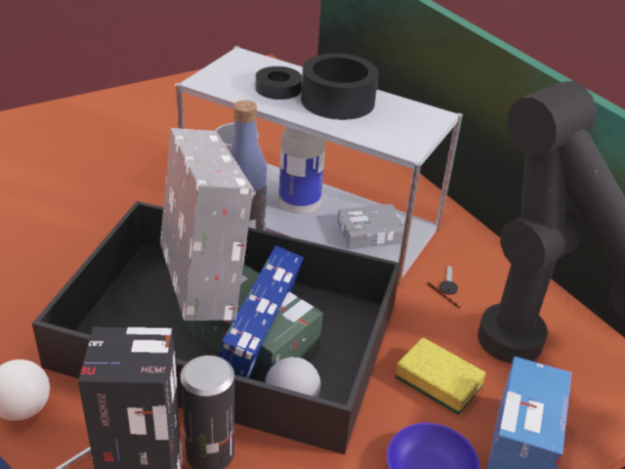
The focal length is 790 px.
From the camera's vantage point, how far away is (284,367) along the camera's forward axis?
0.887 m

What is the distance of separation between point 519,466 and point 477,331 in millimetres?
241

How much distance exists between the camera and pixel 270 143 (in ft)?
4.555

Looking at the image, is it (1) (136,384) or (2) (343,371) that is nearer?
(1) (136,384)

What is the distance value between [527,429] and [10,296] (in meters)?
0.676

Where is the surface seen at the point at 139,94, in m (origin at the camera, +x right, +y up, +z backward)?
(-0.330, 0.267, -1.500)

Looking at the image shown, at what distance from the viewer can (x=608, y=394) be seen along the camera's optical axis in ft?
3.182

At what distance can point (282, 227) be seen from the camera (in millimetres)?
1182

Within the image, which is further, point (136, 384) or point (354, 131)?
point (354, 131)

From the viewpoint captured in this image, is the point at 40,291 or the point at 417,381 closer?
the point at 417,381

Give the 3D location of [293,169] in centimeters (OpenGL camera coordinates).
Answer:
(-2.8, 9.6, -116.3)

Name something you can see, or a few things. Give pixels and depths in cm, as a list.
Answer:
- box (530, 417): 83.6 cm
- sponge (439, 375): 94.1 cm
- can (208, 412): 78.3 cm

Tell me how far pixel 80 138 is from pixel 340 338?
0.636 m

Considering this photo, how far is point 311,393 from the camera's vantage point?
88.3 centimetres

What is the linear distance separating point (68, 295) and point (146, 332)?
0.279 meters

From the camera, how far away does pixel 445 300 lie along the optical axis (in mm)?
1089

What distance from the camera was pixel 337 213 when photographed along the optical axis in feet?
3.994

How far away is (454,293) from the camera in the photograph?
3.609 feet
